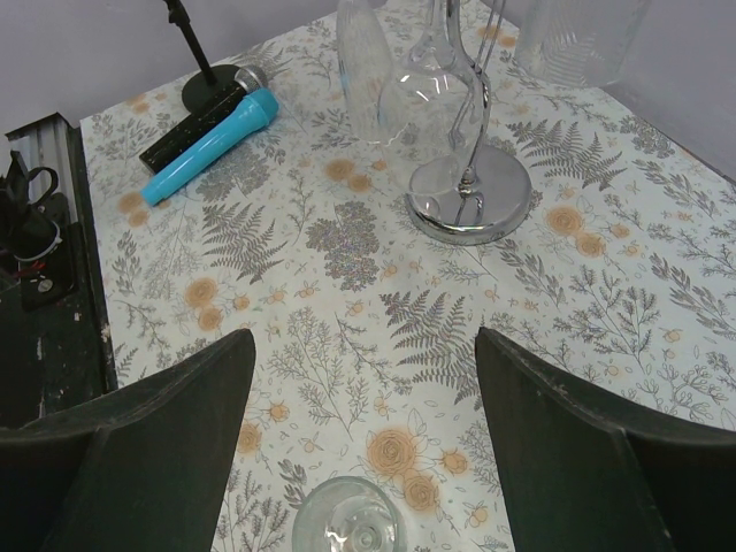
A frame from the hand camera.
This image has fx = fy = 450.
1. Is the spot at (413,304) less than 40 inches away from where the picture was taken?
yep
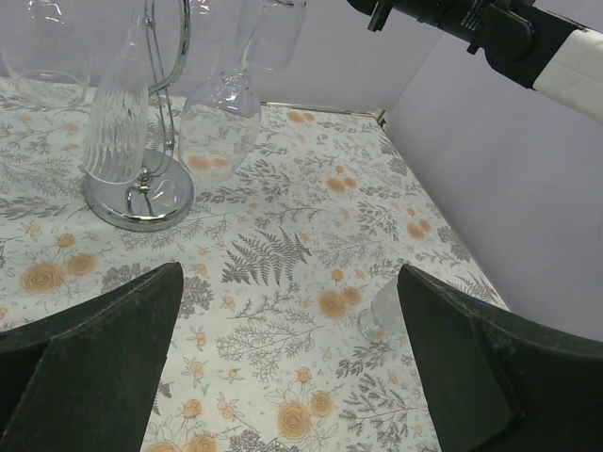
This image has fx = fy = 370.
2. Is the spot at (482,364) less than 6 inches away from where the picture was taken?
yep
